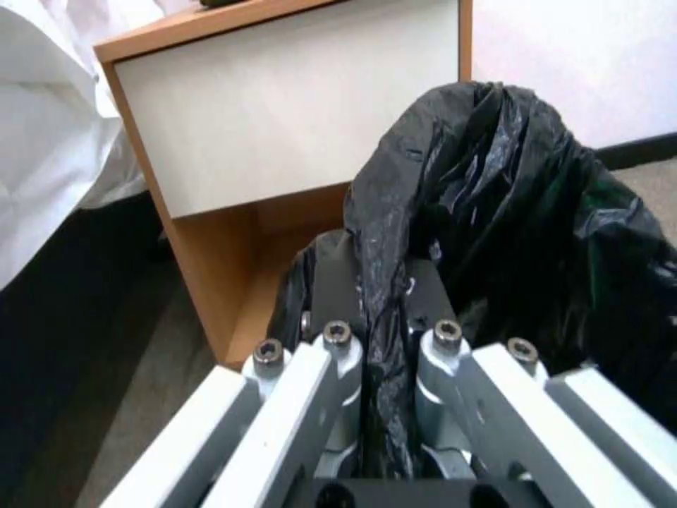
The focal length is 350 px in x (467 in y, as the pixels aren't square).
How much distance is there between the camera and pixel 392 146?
0.14m

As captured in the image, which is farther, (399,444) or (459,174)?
(459,174)

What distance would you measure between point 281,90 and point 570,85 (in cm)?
68.2

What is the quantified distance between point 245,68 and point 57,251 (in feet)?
0.87

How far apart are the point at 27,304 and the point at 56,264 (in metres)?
0.05

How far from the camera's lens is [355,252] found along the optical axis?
0.13 meters

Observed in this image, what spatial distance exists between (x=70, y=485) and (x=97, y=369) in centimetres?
19.3

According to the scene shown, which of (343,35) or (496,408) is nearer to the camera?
(496,408)

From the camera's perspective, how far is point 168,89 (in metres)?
0.37

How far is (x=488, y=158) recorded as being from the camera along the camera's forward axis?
157 mm

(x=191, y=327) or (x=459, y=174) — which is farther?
(x=191, y=327)

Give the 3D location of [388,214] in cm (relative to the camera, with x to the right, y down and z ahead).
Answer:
(1.8, -1.0, 12.3)

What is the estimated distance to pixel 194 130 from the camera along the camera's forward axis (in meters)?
0.39

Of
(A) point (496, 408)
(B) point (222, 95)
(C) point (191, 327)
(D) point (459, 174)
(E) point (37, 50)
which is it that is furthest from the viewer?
(C) point (191, 327)

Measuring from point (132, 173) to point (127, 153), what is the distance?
4.0 cm

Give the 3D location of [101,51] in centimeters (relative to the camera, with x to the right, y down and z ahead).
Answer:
(-24.2, -15.5, 35.1)

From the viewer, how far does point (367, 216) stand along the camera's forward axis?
126 millimetres

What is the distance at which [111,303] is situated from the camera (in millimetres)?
472

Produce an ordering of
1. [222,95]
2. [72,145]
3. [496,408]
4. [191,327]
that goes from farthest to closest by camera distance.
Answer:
[191,327] > [222,95] > [72,145] > [496,408]

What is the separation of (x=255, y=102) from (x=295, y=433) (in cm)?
35.0

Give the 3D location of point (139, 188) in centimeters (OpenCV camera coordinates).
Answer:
(-27.9, -6.9, 48.4)

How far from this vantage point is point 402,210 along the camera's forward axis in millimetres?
122

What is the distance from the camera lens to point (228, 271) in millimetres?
590
